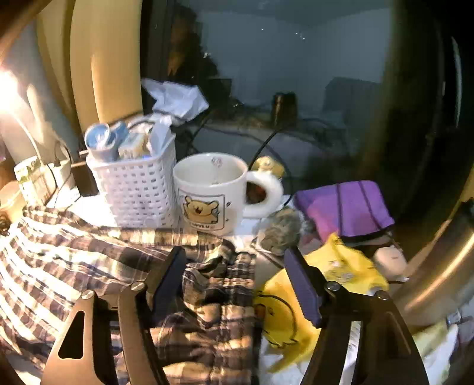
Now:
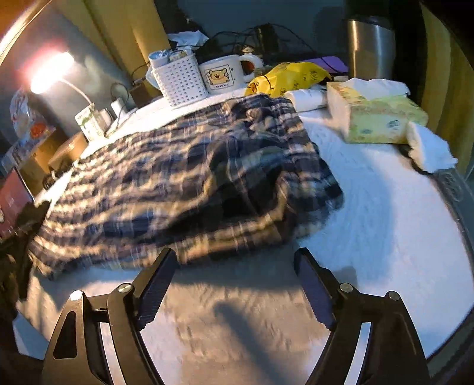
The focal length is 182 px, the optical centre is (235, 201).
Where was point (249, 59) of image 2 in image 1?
[262, 184]
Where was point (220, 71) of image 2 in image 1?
[206, 204]
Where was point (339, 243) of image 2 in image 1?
out of view
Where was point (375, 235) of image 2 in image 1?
out of view
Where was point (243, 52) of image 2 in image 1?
[258, 165]
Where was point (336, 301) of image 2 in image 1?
on the gripper
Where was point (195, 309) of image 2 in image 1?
out of view
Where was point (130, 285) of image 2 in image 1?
on the gripper
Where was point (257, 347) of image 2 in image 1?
out of view
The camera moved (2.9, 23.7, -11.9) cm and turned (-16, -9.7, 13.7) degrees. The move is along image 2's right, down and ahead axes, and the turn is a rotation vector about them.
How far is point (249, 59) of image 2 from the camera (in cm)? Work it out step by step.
Match in image 1: (262, 184)
Lens distortion: too large to triangulate
Depth by eye ≈ 32.9 cm
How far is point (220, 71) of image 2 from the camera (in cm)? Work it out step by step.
Match in image 1: (206, 204)
Lens distortion: too large to triangulate
Depth by eye ≈ 32.4 cm
